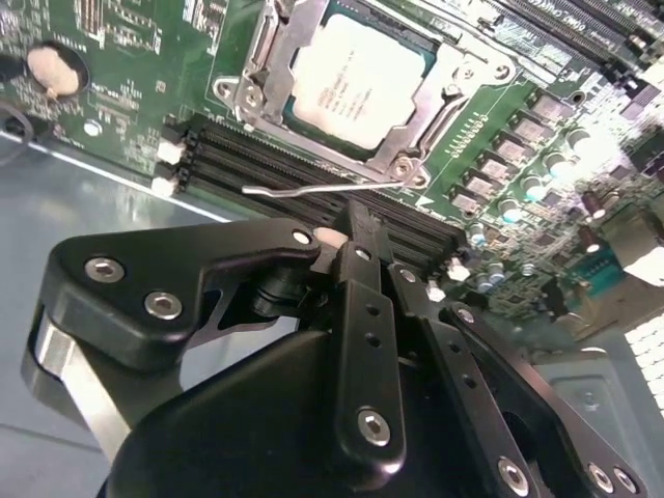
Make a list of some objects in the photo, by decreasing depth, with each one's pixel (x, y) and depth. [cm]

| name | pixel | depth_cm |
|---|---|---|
| black memory slot | [223, 160] | 19.3 |
| green motherboard | [571, 139] | 16.7 |
| black memory slot | [595, 63] | 14.8 |
| black memory slot | [601, 53] | 14.5 |

